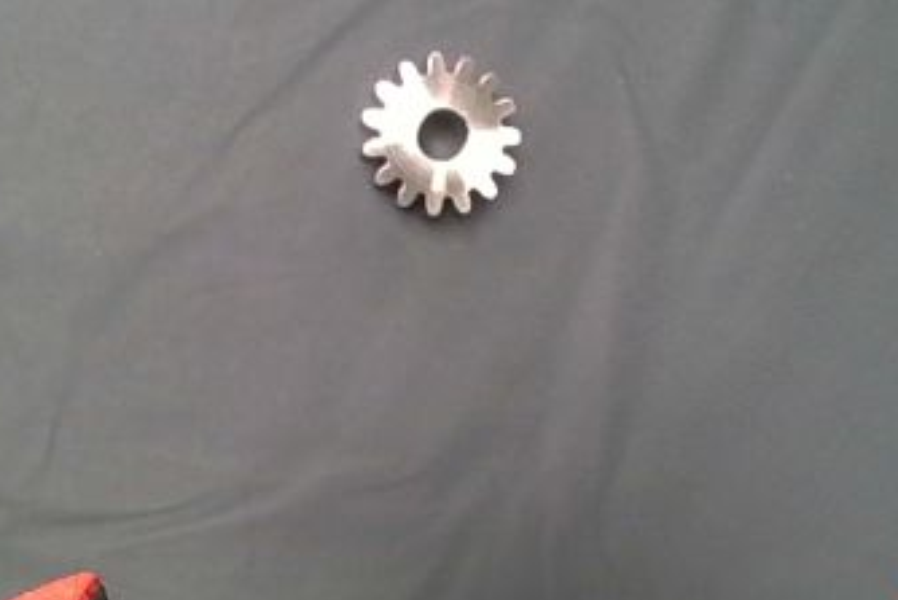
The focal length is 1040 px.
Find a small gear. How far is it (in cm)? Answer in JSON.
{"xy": [444, 92], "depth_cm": 32.2}
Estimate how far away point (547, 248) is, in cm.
36.0
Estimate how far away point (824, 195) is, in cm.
36.9
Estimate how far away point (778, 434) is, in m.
0.379
